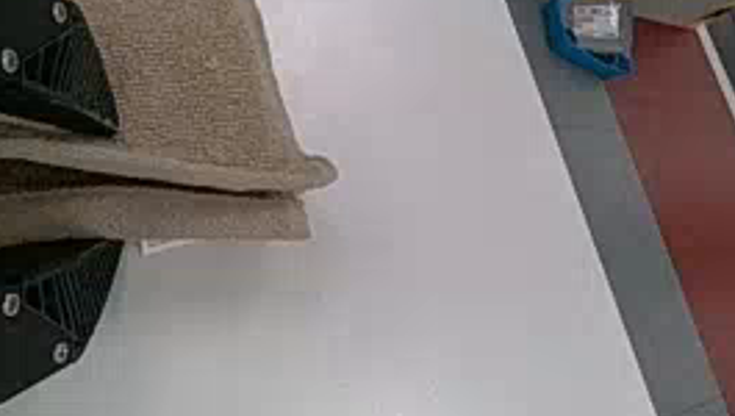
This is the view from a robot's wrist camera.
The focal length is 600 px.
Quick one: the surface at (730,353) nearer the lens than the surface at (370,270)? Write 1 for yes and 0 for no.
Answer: 0
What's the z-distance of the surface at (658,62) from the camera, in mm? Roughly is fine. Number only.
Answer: 2338
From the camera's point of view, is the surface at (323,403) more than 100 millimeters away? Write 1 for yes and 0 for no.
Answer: 1
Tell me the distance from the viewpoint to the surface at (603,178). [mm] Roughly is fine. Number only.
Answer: 1854
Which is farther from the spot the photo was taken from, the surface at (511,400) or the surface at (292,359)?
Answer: surface at (511,400)
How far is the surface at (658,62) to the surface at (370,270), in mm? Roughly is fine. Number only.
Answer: 2422
